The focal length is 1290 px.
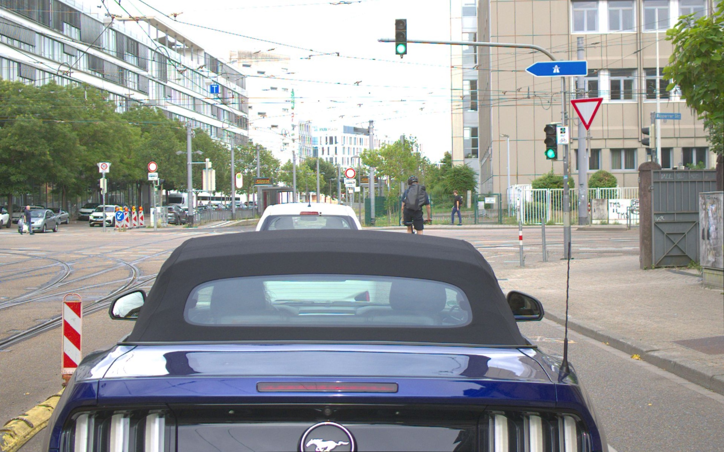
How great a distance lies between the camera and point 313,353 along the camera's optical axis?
13.6 ft

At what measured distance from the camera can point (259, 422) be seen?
3.63 m

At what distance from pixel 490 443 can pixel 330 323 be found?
106 inches

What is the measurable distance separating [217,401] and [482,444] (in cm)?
76

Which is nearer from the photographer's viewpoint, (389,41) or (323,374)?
(323,374)

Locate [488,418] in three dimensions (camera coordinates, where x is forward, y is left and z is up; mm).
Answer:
(3572, -358, -542)

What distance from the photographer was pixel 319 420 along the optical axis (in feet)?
11.5

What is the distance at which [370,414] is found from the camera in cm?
358

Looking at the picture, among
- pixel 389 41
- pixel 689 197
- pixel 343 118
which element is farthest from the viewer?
pixel 343 118

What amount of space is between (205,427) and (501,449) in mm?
830

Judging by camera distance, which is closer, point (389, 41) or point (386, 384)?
point (386, 384)

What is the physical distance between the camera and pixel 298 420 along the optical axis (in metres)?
3.55

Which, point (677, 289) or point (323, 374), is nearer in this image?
point (323, 374)

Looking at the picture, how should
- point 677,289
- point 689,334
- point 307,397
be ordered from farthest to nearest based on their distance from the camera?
point 677,289 → point 689,334 → point 307,397

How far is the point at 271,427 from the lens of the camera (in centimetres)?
365

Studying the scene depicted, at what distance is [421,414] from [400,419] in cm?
6

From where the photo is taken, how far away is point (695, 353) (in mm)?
12372

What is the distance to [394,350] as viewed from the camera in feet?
13.8

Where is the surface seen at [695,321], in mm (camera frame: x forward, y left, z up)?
(14986, -3897, -1156)

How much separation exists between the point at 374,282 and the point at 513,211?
221ft

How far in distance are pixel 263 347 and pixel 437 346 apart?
0.59 metres

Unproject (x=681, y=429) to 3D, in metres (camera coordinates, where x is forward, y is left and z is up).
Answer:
(8.78, -2.19, -1.41)

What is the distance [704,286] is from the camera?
19.6 meters
